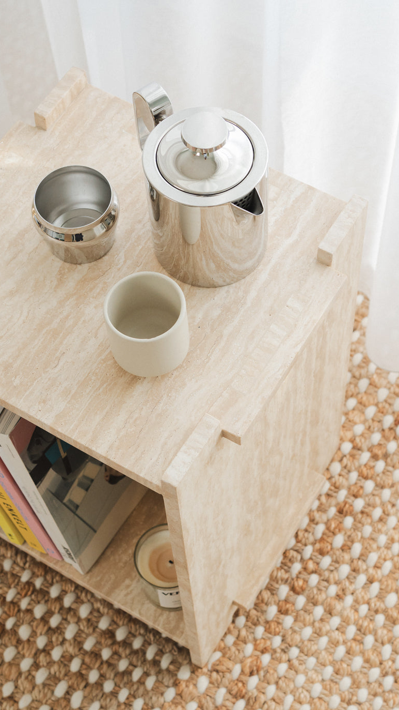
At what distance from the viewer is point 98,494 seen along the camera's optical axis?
41.6 inches

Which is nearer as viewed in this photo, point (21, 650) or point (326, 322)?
point (326, 322)

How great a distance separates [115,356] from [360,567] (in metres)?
0.55

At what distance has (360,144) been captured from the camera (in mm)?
1140

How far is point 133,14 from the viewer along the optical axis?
1157 millimetres

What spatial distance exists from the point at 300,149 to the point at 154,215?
451 millimetres

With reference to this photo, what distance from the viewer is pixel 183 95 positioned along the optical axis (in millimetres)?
1238

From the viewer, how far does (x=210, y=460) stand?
0.78 meters

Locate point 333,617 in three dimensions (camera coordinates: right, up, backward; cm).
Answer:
(17, -34, -114)

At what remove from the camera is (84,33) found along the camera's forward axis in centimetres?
124

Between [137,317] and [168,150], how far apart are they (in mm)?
161

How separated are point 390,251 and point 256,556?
1.37 ft

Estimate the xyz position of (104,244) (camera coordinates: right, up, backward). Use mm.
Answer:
(-93, 107, -863)

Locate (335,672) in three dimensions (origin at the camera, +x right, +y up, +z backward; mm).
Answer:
(169, -392, -1106)

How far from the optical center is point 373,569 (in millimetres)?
1173

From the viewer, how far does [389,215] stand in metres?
1.08

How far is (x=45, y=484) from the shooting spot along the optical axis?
38.1 inches

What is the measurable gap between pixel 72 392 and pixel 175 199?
0.20 meters

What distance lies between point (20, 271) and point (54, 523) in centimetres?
31

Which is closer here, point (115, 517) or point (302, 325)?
point (302, 325)

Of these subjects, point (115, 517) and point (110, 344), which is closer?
point (110, 344)
